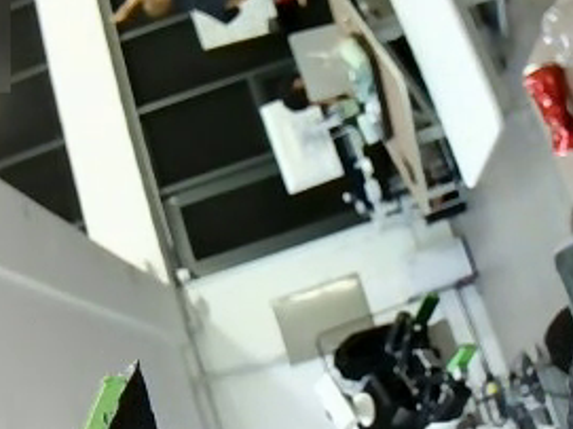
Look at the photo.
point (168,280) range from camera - 5.31 m
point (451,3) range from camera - 2.06 m
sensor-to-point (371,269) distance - 5.65 m
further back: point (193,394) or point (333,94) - Point (193,394)
